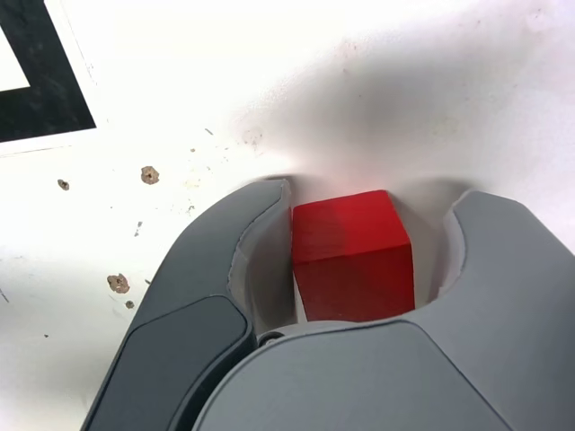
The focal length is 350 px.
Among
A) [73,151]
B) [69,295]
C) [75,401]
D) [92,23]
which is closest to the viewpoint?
[92,23]

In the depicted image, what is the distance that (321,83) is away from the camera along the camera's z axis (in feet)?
0.413

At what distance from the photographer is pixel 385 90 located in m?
0.126

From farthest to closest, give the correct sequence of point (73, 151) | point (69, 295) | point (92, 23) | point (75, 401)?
point (75, 401)
point (69, 295)
point (73, 151)
point (92, 23)

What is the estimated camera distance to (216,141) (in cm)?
13.7

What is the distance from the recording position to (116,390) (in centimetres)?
6.1

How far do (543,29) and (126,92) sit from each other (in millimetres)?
146

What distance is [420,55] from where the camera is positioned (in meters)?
0.120

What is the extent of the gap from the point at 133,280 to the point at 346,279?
111 millimetres

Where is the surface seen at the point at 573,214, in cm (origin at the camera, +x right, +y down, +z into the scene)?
(12.4, -0.1, 14.9)

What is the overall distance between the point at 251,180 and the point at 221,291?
7.5cm

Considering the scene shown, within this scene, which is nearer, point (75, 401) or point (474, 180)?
point (474, 180)

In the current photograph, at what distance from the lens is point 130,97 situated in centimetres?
13.0

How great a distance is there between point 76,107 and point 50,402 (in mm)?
203

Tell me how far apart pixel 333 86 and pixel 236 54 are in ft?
0.118

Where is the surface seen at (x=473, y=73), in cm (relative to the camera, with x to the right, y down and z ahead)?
(6.6, -5.0, 12.3)

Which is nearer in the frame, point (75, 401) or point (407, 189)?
point (407, 189)

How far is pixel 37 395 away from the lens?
0.223m

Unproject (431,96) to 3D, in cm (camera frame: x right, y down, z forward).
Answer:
(5.3, -4.3, 12.7)

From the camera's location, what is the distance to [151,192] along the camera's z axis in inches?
5.87

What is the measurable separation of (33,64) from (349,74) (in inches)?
4.45

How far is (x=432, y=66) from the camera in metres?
0.122

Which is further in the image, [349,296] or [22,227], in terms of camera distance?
[22,227]
